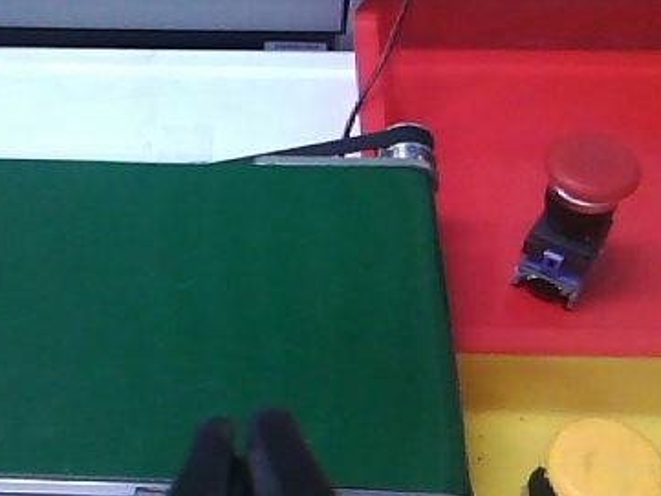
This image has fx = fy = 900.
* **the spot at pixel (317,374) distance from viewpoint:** 32.6 centimeters.
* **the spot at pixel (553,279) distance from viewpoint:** 42.0 centimeters.
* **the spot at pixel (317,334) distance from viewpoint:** 33.7 centimeters.
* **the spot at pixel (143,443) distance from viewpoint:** 30.4 centimeters.
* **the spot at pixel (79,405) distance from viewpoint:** 31.1 centimeters.
